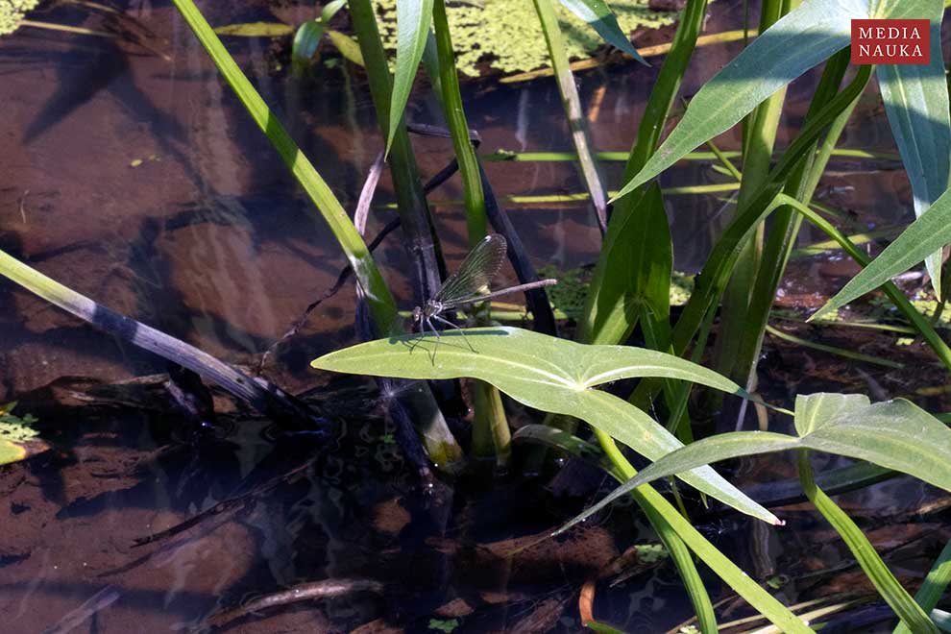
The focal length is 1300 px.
- Estimate depth: the sunlit leaf at x=549, y=381.
- About 422 millimeters
- Judge whether the spot at x=570, y=545 lies more than 400 millimeters away from the camera. True or false?
- True
- Q: distance between the spot at x=11, y=477 and the sunlit leaf at x=549, y=381?
- About 307 millimeters
- Identify whichever of the spot at x=11, y=477 and the spot at x=790, y=60 lies farther from the camera.
- The spot at x=11, y=477
- Find the depth of the spot at x=341, y=522.
- About 586 millimeters
- If you measured straight from the spot at x=341, y=522 to the spot at x=790, y=60 with a ruler, what would you get?
- About 303 millimeters
